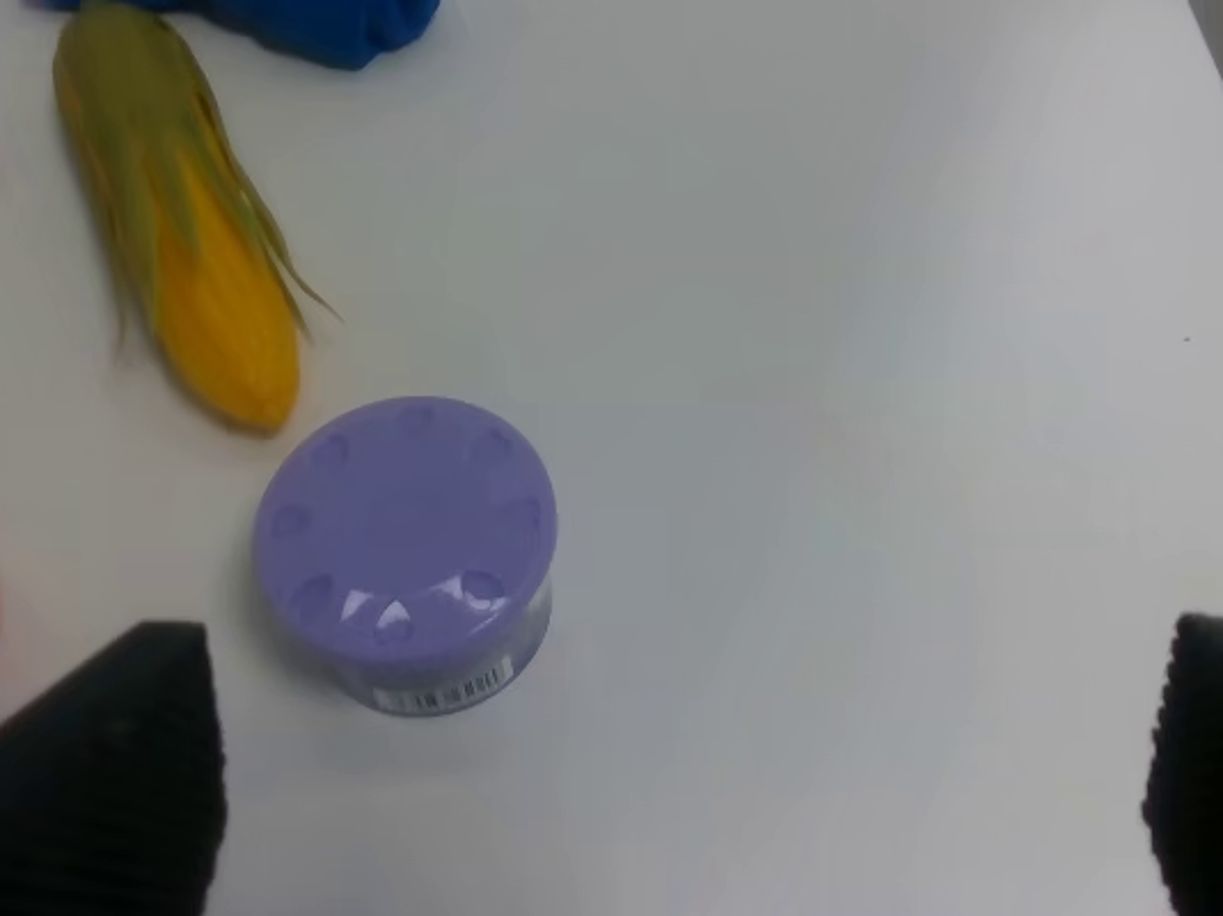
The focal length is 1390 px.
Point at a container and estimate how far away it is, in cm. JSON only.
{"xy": [408, 550], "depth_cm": 35.9}
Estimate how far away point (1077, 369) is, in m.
0.467
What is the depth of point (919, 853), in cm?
37.0
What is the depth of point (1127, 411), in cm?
45.6
